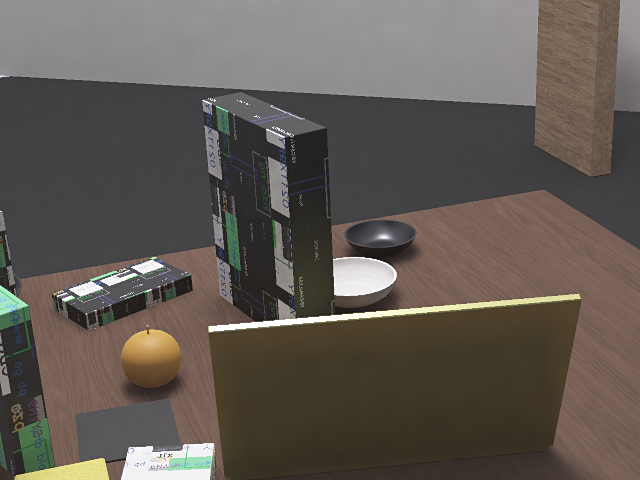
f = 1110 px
**From the camera, how far is the bowl near column 380, row 237?**
161 cm.

**Work out how far the tile near column 125, row 430 is from the camera's viewpoint.**
117 cm.

**Depth to the laptop near column 391, row 386, please.**
101 cm.

**What is the true 3D distance from point column 373, row 243 to the box near column 121, row 293?**
38 cm.

**How far are the laptop near column 391, row 386 and the bowl near column 380, row 237 from each other?**
61 cm.

**Am I right that point column 270, row 174 is closer to the camera than point column 373, row 243, or not?**
Yes.

**Which has the lower depth value, the box near column 121, row 293 or point column 199, row 397?**
Point column 199, row 397.

